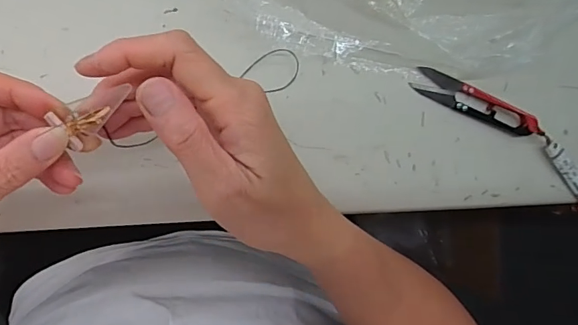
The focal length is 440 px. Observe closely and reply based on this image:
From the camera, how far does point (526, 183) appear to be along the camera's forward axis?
1.238 ft

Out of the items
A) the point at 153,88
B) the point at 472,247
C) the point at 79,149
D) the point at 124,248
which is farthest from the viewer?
the point at 472,247

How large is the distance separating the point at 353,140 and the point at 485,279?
750mm

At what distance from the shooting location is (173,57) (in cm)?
19.2

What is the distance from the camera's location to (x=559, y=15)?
337 mm

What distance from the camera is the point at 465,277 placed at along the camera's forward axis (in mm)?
1007

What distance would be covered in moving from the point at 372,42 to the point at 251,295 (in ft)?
0.772

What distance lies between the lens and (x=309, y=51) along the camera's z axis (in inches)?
12.80

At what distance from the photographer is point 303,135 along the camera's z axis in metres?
0.330

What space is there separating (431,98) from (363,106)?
56 millimetres

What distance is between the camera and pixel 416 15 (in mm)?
349

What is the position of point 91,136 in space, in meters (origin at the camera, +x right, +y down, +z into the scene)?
(-0.102, -0.014, 0.221)

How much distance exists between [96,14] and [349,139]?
20.4 centimetres

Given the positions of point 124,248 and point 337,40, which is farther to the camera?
point 124,248

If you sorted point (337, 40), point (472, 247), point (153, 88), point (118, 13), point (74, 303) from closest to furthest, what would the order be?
1. point (153, 88)
2. point (118, 13)
3. point (337, 40)
4. point (74, 303)
5. point (472, 247)

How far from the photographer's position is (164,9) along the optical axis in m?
0.302

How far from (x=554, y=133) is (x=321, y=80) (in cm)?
20.9

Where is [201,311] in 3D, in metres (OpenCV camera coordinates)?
(-0.072, 0.122, 0.365)

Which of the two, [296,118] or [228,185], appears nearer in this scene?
[228,185]

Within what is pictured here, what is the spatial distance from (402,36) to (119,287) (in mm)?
308

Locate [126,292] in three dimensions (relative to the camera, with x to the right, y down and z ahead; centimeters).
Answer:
(-13.8, 11.0, 36.9)

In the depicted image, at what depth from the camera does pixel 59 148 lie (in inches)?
8.30

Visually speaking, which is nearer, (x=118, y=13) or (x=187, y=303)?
(x=118, y=13)
